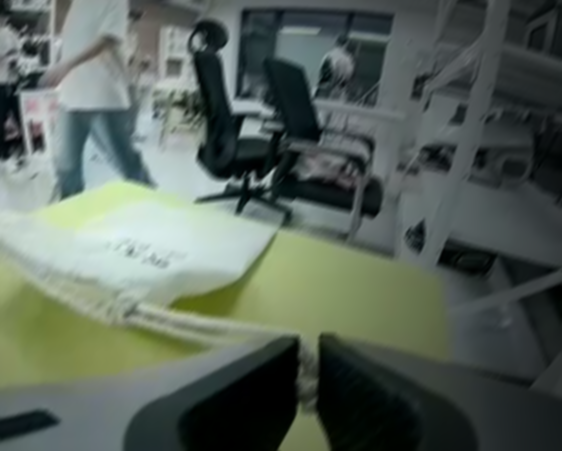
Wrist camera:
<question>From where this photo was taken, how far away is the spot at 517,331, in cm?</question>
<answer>82.4cm</answer>
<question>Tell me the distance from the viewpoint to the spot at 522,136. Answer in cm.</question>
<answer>80.6cm</answer>
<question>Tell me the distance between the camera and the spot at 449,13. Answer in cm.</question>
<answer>104.8cm</answer>
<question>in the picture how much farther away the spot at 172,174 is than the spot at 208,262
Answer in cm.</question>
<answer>214.0cm</answer>
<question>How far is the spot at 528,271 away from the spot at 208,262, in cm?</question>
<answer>140.3cm</answer>
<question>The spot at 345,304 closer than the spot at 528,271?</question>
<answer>Yes</answer>
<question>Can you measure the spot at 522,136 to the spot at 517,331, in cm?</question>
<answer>77.5cm</answer>
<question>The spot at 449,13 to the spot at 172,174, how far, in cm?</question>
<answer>243.8cm</answer>
